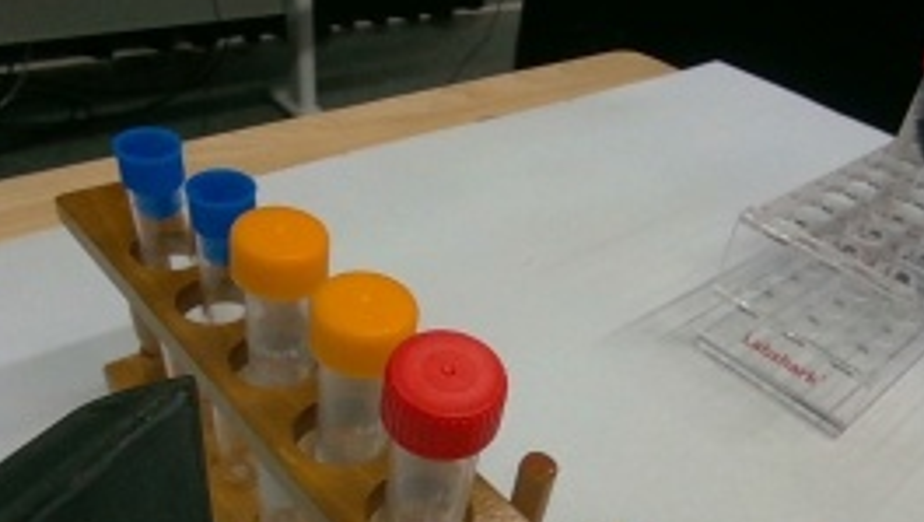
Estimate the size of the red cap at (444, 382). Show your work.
True span ≈ 2.1 cm
Opposite edges: (444, 331), (444, 457)
Apparent span = 457 - 331 = 126 px
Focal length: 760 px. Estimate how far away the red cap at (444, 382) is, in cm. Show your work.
Depth = focal length × true span / apparent span = 760 × 2.1 / 126 = 12.7 cm
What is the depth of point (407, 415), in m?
0.123
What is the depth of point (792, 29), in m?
1.099
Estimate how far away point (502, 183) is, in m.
0.463
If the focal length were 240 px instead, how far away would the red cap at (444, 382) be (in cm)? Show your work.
Depth = focal length × true span / apparent span = 240 × 2.1 / 126 = 4.0 cm
